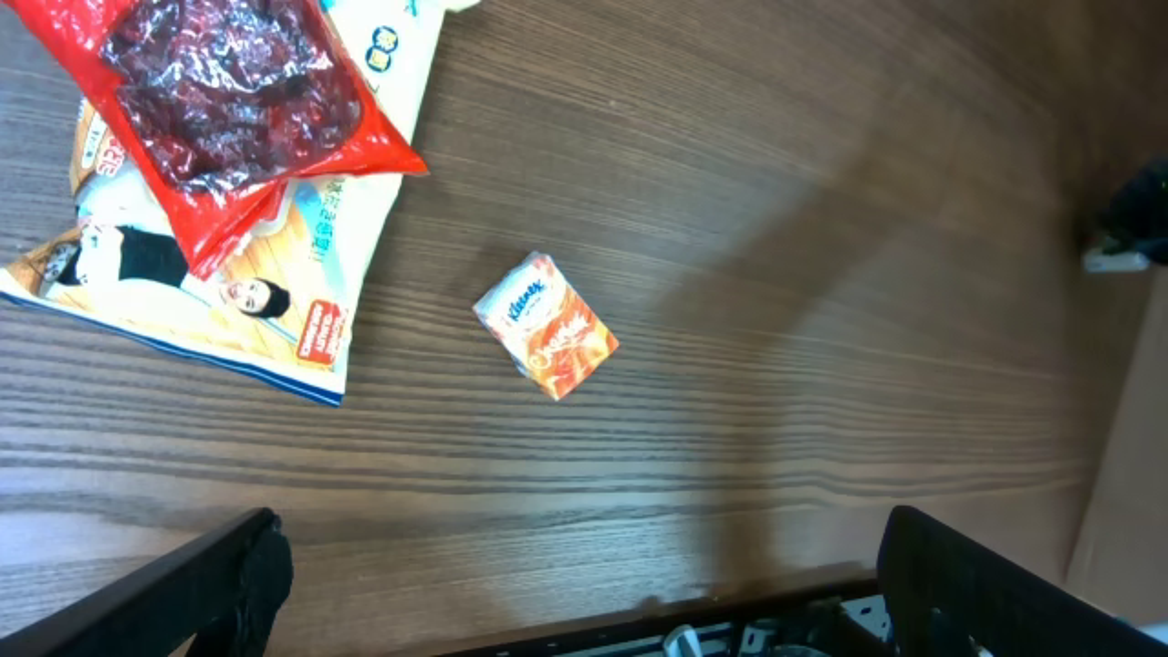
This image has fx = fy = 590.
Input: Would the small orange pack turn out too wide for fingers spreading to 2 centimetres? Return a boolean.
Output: True
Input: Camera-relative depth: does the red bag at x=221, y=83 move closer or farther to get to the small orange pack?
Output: Farther
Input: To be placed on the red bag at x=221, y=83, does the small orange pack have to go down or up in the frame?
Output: Up
